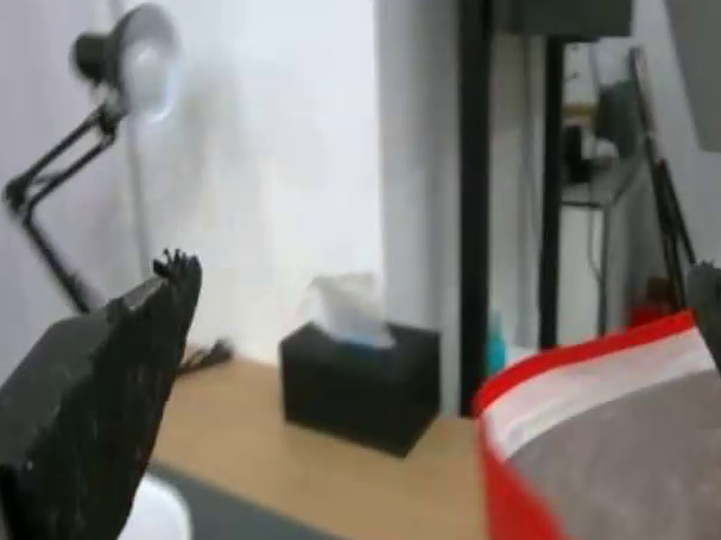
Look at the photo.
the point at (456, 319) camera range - 112.8 centimeters.
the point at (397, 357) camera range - 77.9 centimeters.
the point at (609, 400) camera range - 24.8 centimeters.
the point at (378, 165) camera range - 85.0 centimeters.
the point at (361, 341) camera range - 80.7 centimeters.
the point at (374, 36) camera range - 81.1 centimeters.
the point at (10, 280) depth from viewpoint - 127.3 centimeters.
